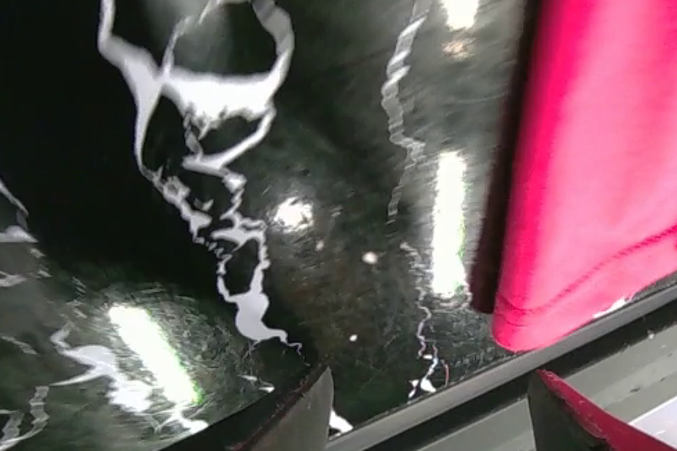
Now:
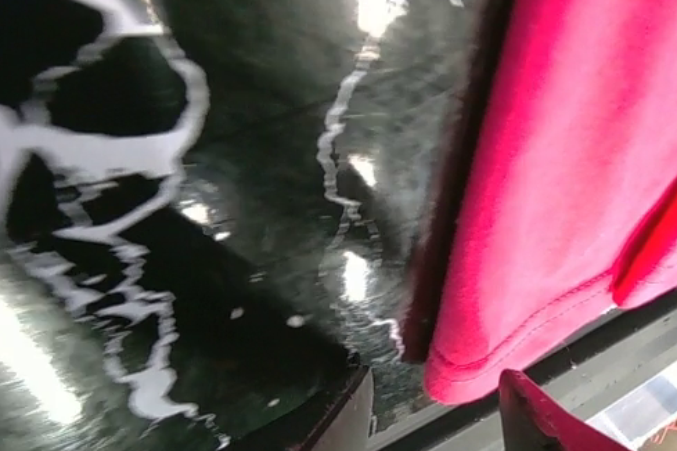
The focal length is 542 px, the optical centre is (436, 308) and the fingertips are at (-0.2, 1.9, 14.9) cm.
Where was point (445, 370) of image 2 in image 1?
[509, 315]
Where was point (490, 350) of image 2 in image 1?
[553, 297]
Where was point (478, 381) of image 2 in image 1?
[542, 326]
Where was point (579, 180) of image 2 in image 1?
[635, 126]
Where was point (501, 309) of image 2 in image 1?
[561, 255]
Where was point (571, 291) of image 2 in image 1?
[637, 245]
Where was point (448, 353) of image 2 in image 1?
[511, 297]
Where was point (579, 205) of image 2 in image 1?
[638, 152]
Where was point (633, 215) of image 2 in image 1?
out of view
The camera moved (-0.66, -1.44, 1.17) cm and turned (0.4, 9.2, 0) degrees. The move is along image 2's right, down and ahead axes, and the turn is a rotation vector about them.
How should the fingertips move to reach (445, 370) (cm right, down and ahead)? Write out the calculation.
In image 1: (509, 315)
Lens distortion: small
Without the rotation = (509, 315) rotated by (-0.4, -9.2, 0) degrees = (422, 319)
Shift in y = 319 - 370 = -51 px
Pixels from centre = 319 - 308 = 11 px
Depth = (focal length * move down - pixels from centre * move ahead) / shift = (542 * (-1.44) - 11 * 1.17) / (-51) = (-780.48 - 12.87) / (-51) = -793.35 / (-51) = 15.6 cm
Right of the camera = (x - centre x) * depth / focal length = (445 - 436) * 15.6 / 542 = 0.3 cm
Down from the camera = (y - centre y) * depth / focal length = (370 - 308) * 15.6 / 542 = 1.8 cm
From the fingertips = (right, down, depth) - fingertips = (0.3, 1.8, 15.6) - (-0.2, 1.9, 14.9) = (0.5, -0.1, 0.7) cm
Is that point where the fingertips would close? yes
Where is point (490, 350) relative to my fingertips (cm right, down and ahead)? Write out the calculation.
In image 1: (553, 297)
Lens distortion: small
Without the rotation = (553, 297) rotated by (-0.4, -9.2, 0) degrees = (464, 301)
Shift in y = 301 - 350 = -49 px
Pixels from centre = 301 - 308 = -7 px
Depth = (focal length * move down - pixels from centre * move ahead) / shift = (542 * (-1.44) - (-7) * 1.17) / (-49) = (-780.48 - (-8.19)) / (-49) = -772.29 / (-49) = 15.8 cm
Right of the camera = (x - centre x) * depth / focal length = (490 - 436) * 15.8 / 542 = 1.6 cm
Down from the camera = (y - centre y) * depth / focal length = (350 - 308) * 15.8 / 542 = 1.2 cm
From the fingertips = (right, down, depth) - fingertips = (1.6, 1.2, 15.8) - (-0.2, 1.9, 14.9) = (1.8, -0.7, 0.9) cm
Is that point where the fingertips would close? maybe
